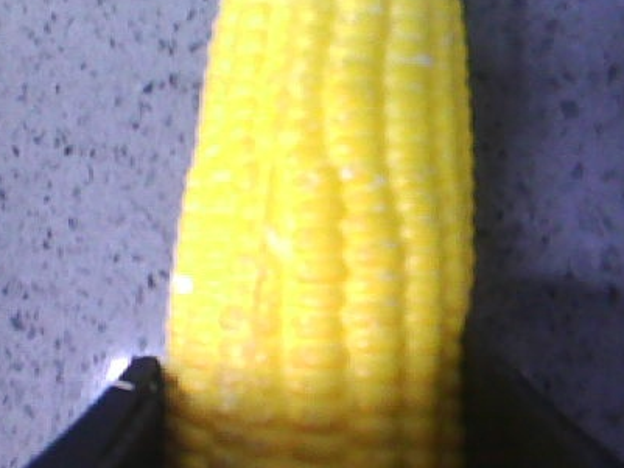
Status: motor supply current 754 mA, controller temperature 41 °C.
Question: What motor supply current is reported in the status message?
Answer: 754 mA.

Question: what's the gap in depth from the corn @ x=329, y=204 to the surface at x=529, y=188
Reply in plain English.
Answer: The distance from the camera to the surface at x=529, y=188 minus the distance to the corn @ x=329, y=204 comes out to 0.035 m.

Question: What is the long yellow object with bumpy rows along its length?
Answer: It is an ear of corn.

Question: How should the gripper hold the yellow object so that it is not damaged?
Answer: The gripper should close gently around its sides with moderate force, so that the kernels are not crushed.

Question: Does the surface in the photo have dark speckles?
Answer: Yes, the surface has dark speckles.

